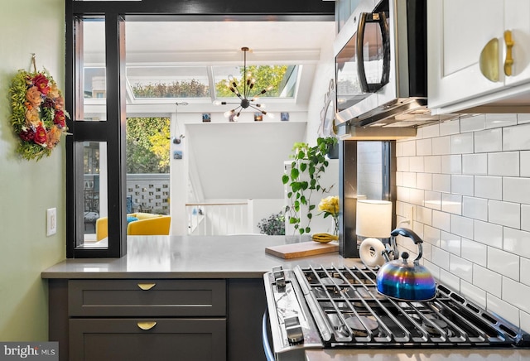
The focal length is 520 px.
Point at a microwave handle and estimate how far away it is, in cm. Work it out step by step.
Position in the image: (384, 49)
Endpoints: (371, 13), (372, 92)
Size in the image = √((372 - 371)² + (92 - 13)²) = 79 px
Actual size ≈ 25.3 cm
Distance = focal length × actual size / size in the image = 520 × 25.3 / 79 = 166.5 cm
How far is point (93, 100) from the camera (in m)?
2.62
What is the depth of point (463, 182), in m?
1.86
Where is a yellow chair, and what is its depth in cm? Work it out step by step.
Position in the image: (137, 225)
Endpoints: (96, 228), (171, 223)
Size in the image = √((171 - 96)² + (228 - 223)²) = 75 px
Actual size ≈ 66.6 cm
Distance = focal length × actual size / size in the image = 520 × 66.6 / 75 = 461.8 cm
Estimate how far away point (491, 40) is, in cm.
125.8
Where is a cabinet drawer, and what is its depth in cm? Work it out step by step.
Position in the image: (147, 298)
Endpoints: (68, 298), (225, 298)
Size in the image = 225 - 68 = 157 px
Actual size ≈ 67.8 cm
Distance = focal length × actual size / size in the image = 520 × 67.8 / 157 = 224.6 cm
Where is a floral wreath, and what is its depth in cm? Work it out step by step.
Position in the image: (37, 113)
Endpoints: (33, 55), (40, 157)
Size in the image = √((40 - 33)² + (157 - 55)²) = 102 px
Actual size ≈ 42.6 cm
Distance = focal length × actual size / size in the image = 520 × 42.6 / 102 = 217.2 cm
